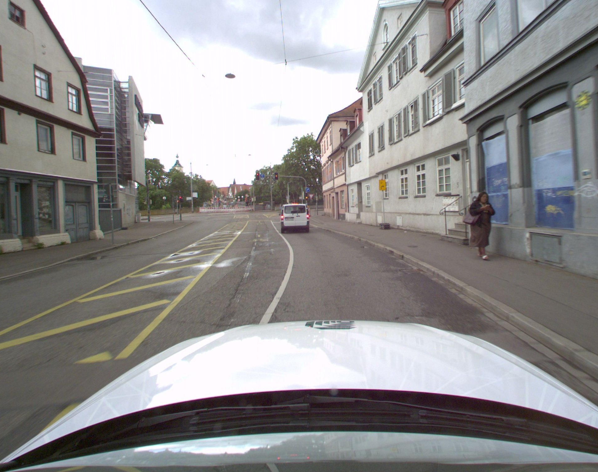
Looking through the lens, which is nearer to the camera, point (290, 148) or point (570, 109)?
point (570, 109)

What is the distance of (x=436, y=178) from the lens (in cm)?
1267

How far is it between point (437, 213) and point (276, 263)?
7.97 m

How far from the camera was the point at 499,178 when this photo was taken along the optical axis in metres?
7.26

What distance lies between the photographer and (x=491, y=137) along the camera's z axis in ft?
24.7

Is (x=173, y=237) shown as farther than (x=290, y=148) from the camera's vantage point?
No

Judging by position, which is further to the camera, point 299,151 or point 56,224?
point 299,151

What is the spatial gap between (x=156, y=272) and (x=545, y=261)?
902cm

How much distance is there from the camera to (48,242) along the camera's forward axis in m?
16.5

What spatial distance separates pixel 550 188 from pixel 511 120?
1.86 metres

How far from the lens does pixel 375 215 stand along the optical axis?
20619 mm

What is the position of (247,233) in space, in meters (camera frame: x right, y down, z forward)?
(-3.38, -0.24, 20.84)

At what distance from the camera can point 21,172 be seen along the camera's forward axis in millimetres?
14939

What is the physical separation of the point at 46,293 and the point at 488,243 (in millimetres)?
10136

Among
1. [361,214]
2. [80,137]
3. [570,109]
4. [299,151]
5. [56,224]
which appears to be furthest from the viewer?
[299,151]

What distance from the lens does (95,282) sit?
7.49m

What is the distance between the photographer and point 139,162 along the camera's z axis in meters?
36.0

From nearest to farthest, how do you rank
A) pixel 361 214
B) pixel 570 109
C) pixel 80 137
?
pixel 570 109 → pixel 80 137 → pixel 361 214

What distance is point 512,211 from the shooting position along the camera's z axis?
657cm

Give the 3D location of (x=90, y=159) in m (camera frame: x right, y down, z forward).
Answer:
(-12.83, -4.78, 19.63)

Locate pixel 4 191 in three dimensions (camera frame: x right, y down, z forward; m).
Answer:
(-12.96, -2.03, 14.51)

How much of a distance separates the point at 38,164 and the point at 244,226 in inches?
575

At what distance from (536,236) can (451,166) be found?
6.40 metres
